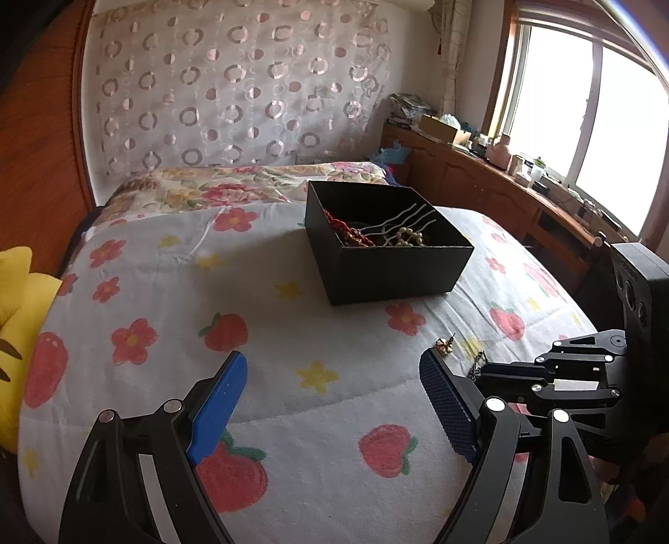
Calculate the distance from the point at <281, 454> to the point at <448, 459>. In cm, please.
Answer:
approx. 10.3 cm
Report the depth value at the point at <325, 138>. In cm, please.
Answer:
approx. 183.2 cm
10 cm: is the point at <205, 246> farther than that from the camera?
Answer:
yes
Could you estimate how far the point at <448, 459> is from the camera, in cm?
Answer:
approx. 12.2 cm
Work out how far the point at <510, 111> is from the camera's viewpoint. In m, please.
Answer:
approx. 1.273 m
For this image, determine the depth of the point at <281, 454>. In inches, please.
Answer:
approx. 4.7 in
